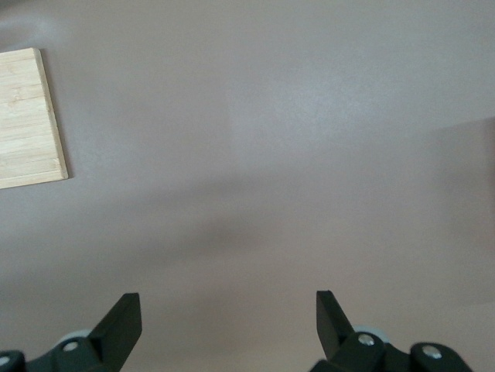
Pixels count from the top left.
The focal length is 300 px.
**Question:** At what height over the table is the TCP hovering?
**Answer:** Approx. 394 mm

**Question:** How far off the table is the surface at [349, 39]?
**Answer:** Approx. 0 mm

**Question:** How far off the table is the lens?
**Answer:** Approx. 546 mm

